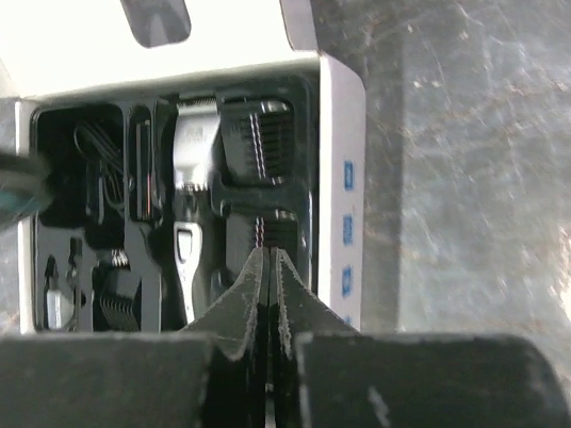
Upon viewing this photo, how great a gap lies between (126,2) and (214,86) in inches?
2.71

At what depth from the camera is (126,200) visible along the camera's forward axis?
0.947ft

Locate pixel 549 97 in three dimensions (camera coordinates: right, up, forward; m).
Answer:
(0.134, 0.059, 0.211)

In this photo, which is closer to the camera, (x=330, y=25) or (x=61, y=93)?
(x=330, y=25)

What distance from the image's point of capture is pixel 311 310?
0.092m

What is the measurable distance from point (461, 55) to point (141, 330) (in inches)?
10.52

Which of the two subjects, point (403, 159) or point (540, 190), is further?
point (403, 159)

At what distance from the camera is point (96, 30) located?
251mm

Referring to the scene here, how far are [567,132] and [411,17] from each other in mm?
104

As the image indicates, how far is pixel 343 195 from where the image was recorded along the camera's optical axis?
0.222 meters

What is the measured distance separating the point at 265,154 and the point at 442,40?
118mm

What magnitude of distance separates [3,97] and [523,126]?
1.172ft

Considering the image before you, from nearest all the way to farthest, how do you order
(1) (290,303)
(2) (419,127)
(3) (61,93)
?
(1) (290,303), (2) (419,127), (3) (61,93)

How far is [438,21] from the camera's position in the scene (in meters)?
0.232

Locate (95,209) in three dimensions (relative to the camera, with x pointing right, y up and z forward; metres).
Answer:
(-0.164, 0.004, 0.355)

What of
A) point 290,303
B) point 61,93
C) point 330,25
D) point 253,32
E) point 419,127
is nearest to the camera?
point 290,303

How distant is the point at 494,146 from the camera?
0.735 ft

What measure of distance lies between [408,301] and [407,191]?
66 millimetres

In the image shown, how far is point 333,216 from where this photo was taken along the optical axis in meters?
0.210

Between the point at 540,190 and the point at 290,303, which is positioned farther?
the point at 540,190

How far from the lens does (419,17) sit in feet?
0.777

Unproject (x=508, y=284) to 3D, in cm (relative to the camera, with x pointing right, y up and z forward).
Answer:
(12.0, -3.8, 22.6)

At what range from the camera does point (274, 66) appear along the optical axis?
222mm
